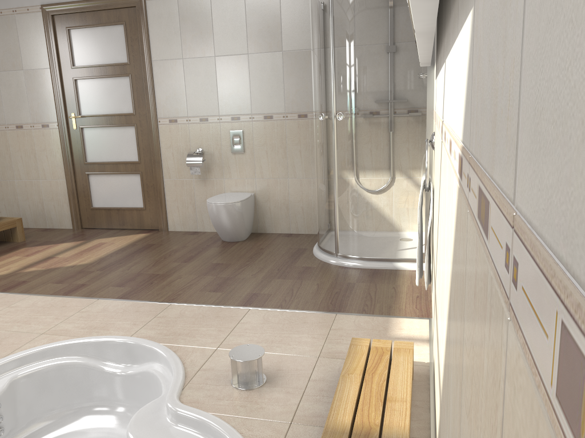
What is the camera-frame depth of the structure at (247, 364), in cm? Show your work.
Edges: (247, 344), (247, 389)
Real span across the line of sight ≈ 19.1 cm
Span in the image = 389 − 344 = 45 px
Focal length ≈ 510 px
Distance = focal length × real span / span in the image = 510 × 19.1 / 45 = 216.5 cm
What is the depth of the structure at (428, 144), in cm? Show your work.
Edges: (430, 136), (429, 190)
Real span across the line of sight ≈ 30.1 cm
Span in the image = √((430 − 429)² + (190 − 136)²) = 54 px
Distance = focal length × real span / span in the image = 510 × 30.1 / 54 = 284.3 cm
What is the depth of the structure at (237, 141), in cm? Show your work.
Edges: (236, 130), (238, 153)
Real span across the line of sight ≈ 20.4 cm
Span in the image = √((238 − 236)² + (153 − 130)²) = 23 px
Distance = focal length × real span / span in the image = 510 × 20.4 / 23 = 452.3 cm
